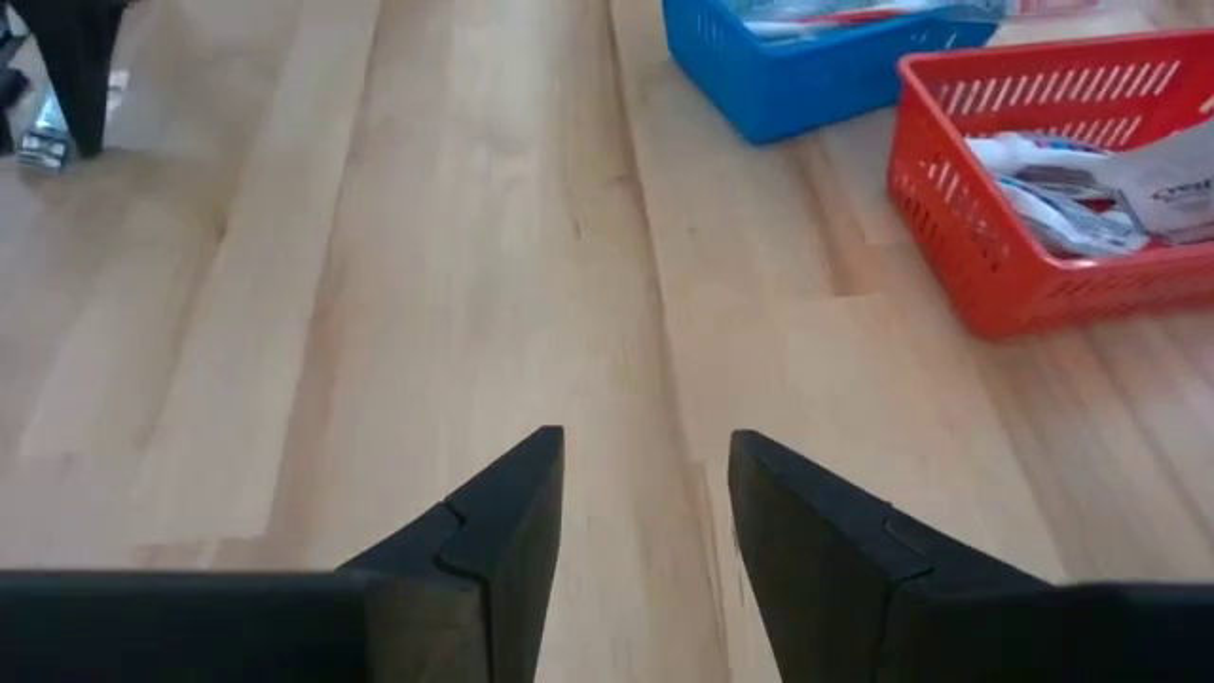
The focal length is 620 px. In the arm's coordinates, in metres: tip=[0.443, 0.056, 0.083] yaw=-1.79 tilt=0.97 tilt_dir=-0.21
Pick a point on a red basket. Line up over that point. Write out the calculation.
Red basket: at (1061, 181)
Spot straight below the gripper: (640, 587)
Offset right in the picture ≈ 0.172 m
Offset up in the picture ≈ 0.147 m
Picture right, in the arm's axes = (cos(yaw), sin(yaw)) = (cos(-1.79), sin(-1.79)) = (-0.217, -0.976)
Picture up, in the arm's axes = (-sin(yaw), cos(yaw)) = (0.976, -0.217)
Move = offset right × picture right + offset up × picture up = 0.172 × (-0.217, -0.976) + 0.147 × (0.976, -0.217) = (0.106, -0.200) m
Target = tip + move = (0.443, 0.056) + (0.106, -0.200) = (0.549, -0.144) m
Distance to move = √(0.106² + (-0.200)²) = 0.226 m
Lined up before the move (within 0.02 m)? 0.226 ≥ 0.02, so no
